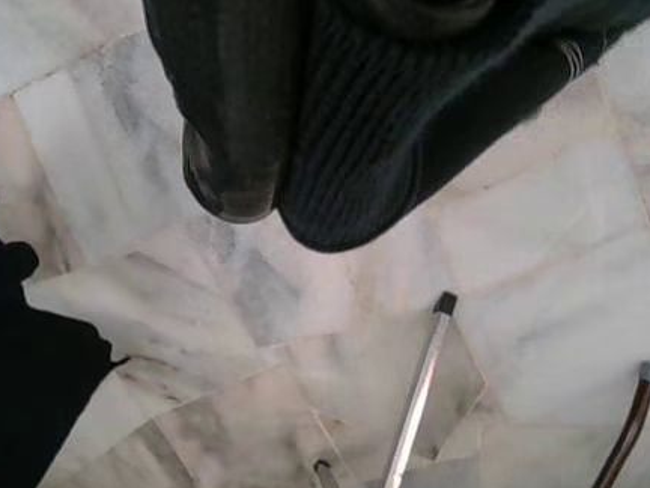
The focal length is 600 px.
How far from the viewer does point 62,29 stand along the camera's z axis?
0.781 meters

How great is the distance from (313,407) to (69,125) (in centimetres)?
59.8

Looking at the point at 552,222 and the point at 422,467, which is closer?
the point at 552,222

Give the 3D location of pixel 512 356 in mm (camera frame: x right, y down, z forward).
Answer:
(273, 165, 902)

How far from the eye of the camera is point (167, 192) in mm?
867

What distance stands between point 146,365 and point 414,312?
0.487 meters

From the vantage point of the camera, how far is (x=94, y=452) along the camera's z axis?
1193mm

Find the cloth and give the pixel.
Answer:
(423, 88)

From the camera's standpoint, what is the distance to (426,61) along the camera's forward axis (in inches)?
3.53

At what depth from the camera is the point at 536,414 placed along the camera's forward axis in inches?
37.07

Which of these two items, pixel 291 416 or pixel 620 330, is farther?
pixel 291 416

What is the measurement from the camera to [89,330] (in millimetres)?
837

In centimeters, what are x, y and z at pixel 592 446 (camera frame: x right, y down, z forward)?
(41.1, 31.4, 95.5)

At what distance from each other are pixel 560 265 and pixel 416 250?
191 millimetres

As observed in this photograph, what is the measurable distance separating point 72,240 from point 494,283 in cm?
64.9

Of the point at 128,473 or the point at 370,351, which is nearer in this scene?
the point at 370,351

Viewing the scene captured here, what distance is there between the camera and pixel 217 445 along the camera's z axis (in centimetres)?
111.8

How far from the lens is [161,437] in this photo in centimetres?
113.7
